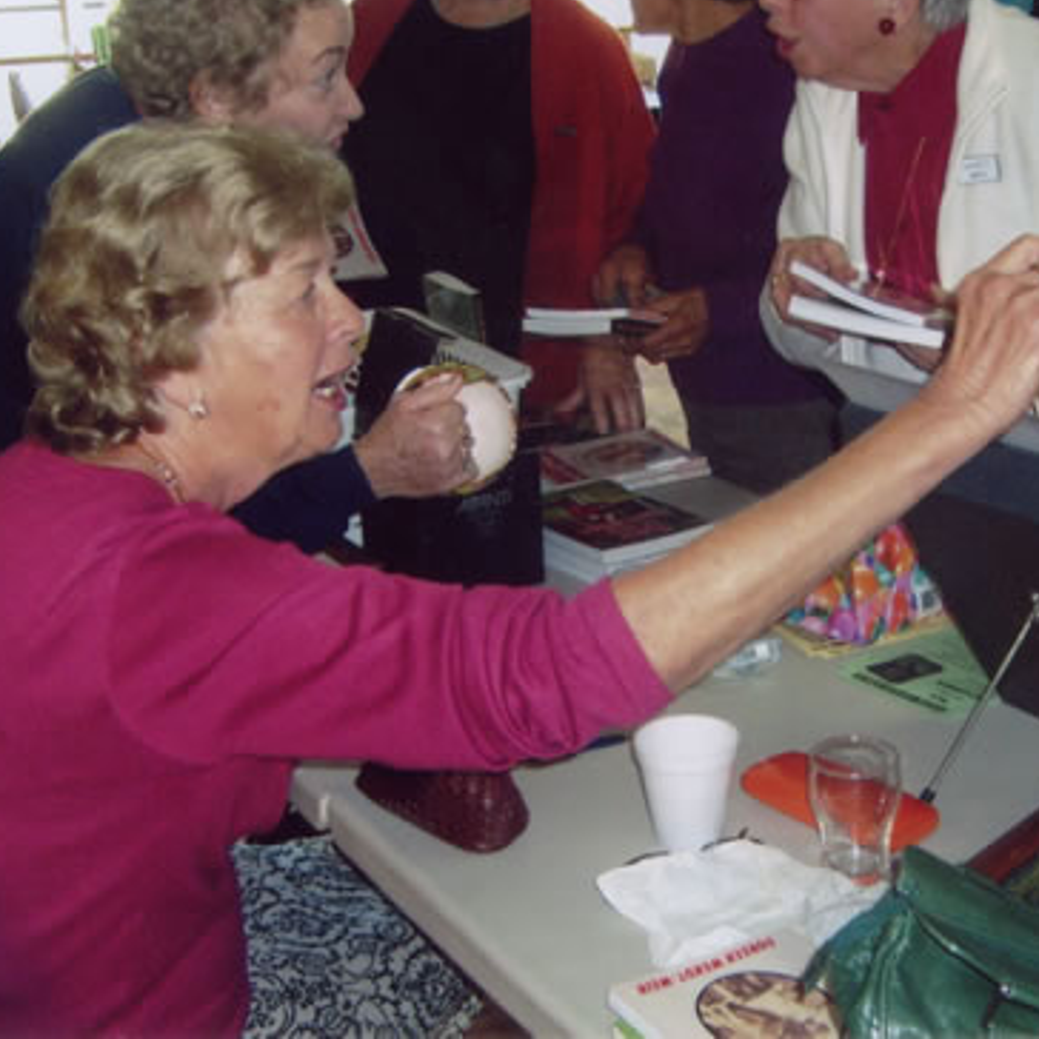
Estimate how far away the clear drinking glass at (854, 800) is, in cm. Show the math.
Endpoints: (851, 735), (861, 883)
Actual span ≈ 14.8 cm
Apparent span = sqrt((861 - 851)^2 + (883 - 735)^2) = 148 px
Focal length ≈ 1470 px
Distance = focal length * actual span / apparent span = 1470 * 14.8 / 148 = 147.0 cm
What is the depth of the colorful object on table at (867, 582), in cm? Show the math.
Endpoints: (786, 625), (918, 555)
Actual span ≈ 20.0 cm
Apparent span = sqrt((918 - 786)^2 + (625 - 555)^2) = 149 px
Distance = focal length * actual span / apparent span = 1470 * 20.0 / 149 = 197.3 cm
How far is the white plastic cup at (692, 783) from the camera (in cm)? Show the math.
Endpoints: (685, 713), (685, 852)
Actual span ≈ 13.8 cm
Apparent span = 852 - 713 = 139 px
Distance = focal length * actual span / apparent span = 1470 * 13.8 / 139 = 145.9 cm
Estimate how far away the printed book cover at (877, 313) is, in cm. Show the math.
Endpoints: (790, 273), (946, 331)
Actual span ≈ 20.4 cm
Apparent span = sqrt((946 - 790)^2 + (331 - 273)^2) = 166 px
Distance = focal length * actual span / apparent span = 1470 * 20.4 / 166 = 180.7 cm
